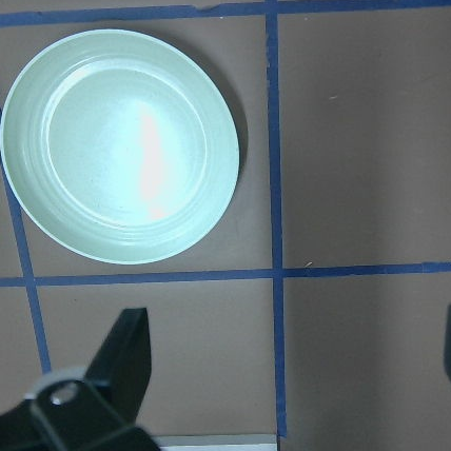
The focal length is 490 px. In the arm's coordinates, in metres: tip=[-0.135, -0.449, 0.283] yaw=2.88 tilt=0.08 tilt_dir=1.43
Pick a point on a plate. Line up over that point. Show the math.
Plate: at (120, 145)
Spot straight below the gripper: (278, 147)
Gap right in the image ≈ -0.137 m
Gap up in the image ≈ 0.005 m
Image right, in the arm's axes = (cos(yaw), sin(yaw)) = (cos(2.88), sin(2.88)) = (-0.966, 0.259)
Image up, in the arm's axes = (-sin(yaw), cos(yaw)) = (-0.259, -0.966)
Move = gap right × image right + gap up × image up = -0.137 × (-0.966, 0.259) + 0.005 × (-0.259, -0.966) = (0.131, -0.040) m
Goal = tip + move = (-0.135, -0.449) + (0.131, -0.040) = (-0.004, -0.489) m
Length of the move = √(0.131² + (-0.040)²) = 0.137 m
Lined up before the move (within 0.02 m)? 0.137 ≥ 0.02, so no
